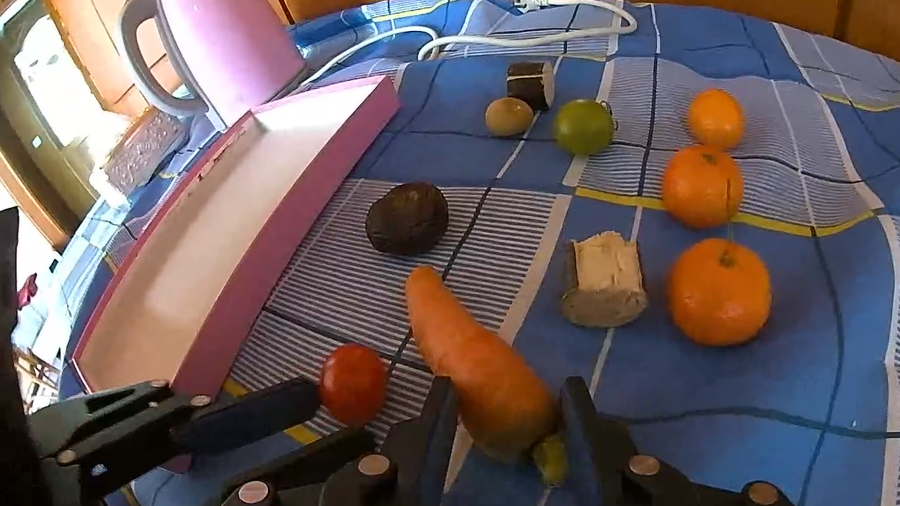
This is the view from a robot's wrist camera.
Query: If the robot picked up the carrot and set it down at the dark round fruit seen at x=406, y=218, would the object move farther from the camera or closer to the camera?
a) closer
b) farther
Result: b)
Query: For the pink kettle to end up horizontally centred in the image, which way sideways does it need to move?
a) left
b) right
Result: b)
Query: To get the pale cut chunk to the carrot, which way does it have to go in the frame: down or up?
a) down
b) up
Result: a)
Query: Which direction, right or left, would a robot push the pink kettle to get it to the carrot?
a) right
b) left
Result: a)
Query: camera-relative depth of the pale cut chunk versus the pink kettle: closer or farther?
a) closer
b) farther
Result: a)
